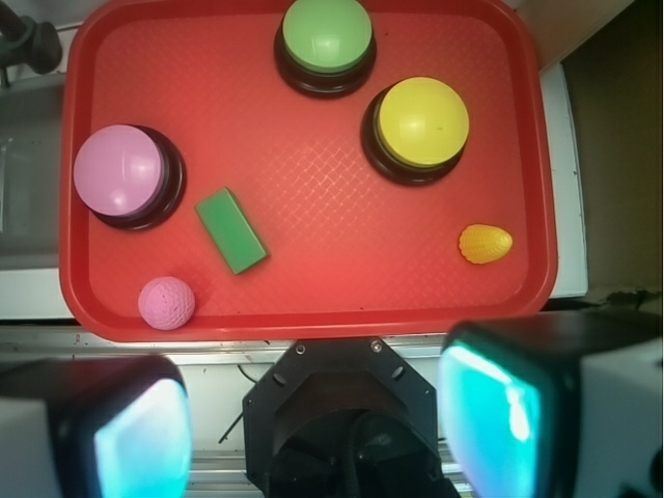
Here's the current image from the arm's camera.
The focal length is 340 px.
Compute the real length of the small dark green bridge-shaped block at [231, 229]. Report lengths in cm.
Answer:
around 5.9 centimetres
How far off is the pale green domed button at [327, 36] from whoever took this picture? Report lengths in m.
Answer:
around 0.249 metres
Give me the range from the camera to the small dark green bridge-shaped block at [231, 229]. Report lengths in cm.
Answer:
around 24.7 centimetres
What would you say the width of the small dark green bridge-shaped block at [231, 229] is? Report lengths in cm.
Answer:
around 2.9 centimetres
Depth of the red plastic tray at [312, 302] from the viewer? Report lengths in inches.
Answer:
around 10.9 inches
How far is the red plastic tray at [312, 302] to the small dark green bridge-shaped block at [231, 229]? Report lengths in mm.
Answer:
around 86 millimetres
